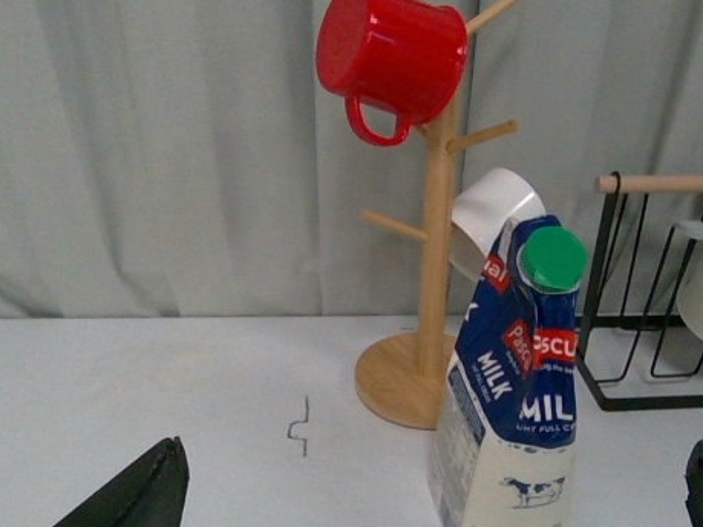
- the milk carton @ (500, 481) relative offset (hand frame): Right 61 millimeters, then down 169 millimeters, then forward 159 millimeters
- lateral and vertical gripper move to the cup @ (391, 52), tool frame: Right 4 millimeters, then up 26 millimeters
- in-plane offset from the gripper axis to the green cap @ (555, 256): Right 77 millimeters, then down 47 millimeters
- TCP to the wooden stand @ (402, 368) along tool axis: 352 millimeters
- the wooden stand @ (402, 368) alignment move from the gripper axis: Right 20 millimeters, then down 230 millimeters
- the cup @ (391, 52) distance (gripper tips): 294 millimeters
